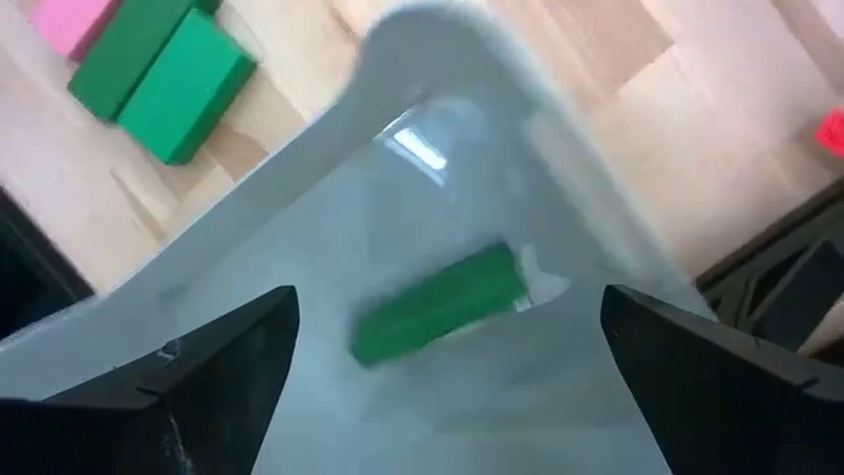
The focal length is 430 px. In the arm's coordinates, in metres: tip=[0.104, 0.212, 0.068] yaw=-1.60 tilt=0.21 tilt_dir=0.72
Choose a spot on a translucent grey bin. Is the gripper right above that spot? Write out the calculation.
Translucent grey bin: at (449, 172)
Where the gripper would land: (470, 241)
Error right in the picture ≈ -0.010 m
Error up in the picture ≈ 0.029 m
Picture right, in the arm's axes = (cos(yaw), sin(yaw)) = (cos(-1.60), sin(-1.60)) = (-0.029, -1.000)
Picture up, in the arm's axes = (-sin(yaw), cos(yaw)) = (1.000, -0.029)
Move = error right × picture right + error up × picture up = -0.010 × (-0.029, -1.000) + 0.029 × (1.000, -0.029) = (0.029, 0.009) m
Target = tip + move = (0.104, 0.212) + (0.029, 0.009) = (0.133, 0.221) m
Length of the move = √(0.029² + 0.009²) = 0.030 m
Lined up (within 0.02 m)? 0.030 ≥ 0.02, so no
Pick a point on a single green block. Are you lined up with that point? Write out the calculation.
Single green block: at (435, 304)
Where the gripper would land: (470, 241)
Error right in the picture ≈ -0.012 m
Error up in the picture ≈ -0.021 m
Picture right, in the arm's axes = (cos(yaw), sin(yaw)) = (cos(-1.60), sin(-1.60)) = (-0.029, -1.000)
Picture up, in the arm's axes = (-sin(yaw), cos(yaw)) = (1.000, -0.029)
Move = error right × picture right + error up × picture up = -0.012 × (-0.029, -1.000) + (-0.021) × (1.000, -0.029) = (-0.021, 0.013) m
Target = tip + move = (0.104, 0.212) + (-0.021, 0.013) = (0.083, 0.225) m
Length of the move = √((-0.021)² + 0.013²) = 0.025 m
Lined up (within 0.02 m)? 0.025 ≥ 0.02, so no
